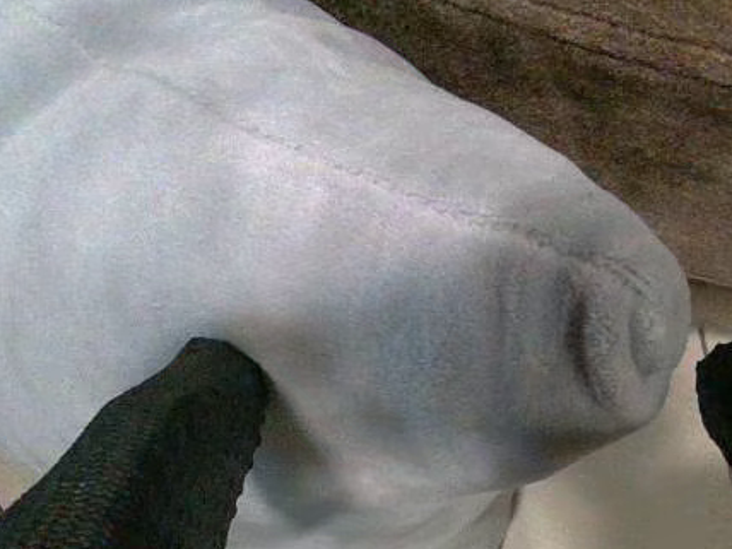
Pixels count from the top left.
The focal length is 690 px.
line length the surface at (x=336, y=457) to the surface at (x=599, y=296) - 2 in.
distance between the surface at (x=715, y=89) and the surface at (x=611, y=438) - 4 in.
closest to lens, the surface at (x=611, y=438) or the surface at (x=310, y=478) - The surface at (x=611, y=438).
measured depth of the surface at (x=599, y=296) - 3 in.
